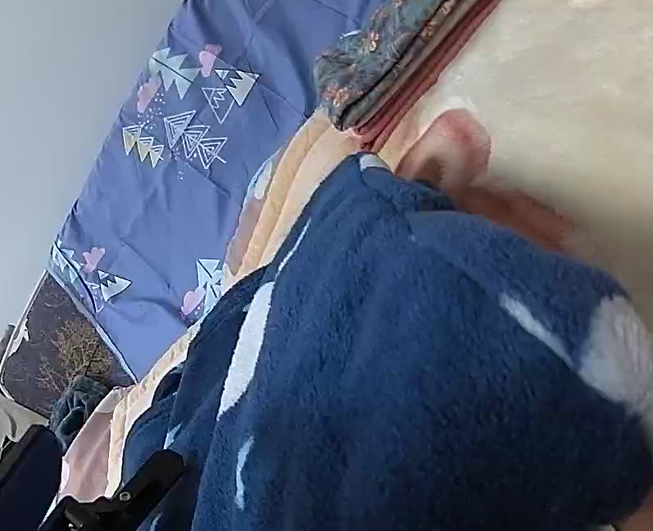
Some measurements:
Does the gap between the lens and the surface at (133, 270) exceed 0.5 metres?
Yes.
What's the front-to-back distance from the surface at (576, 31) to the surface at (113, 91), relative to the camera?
About 0.958 metres.
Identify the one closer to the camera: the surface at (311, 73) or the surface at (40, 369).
The surface at (311, 73).
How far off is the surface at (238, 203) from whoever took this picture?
About 1.078 metres.
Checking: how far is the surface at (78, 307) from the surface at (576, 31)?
About 1.284 metres.
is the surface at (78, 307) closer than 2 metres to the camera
Yes.
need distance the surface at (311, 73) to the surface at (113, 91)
About 0.543 metres.
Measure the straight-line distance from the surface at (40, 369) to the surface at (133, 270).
About 0.470 metres.
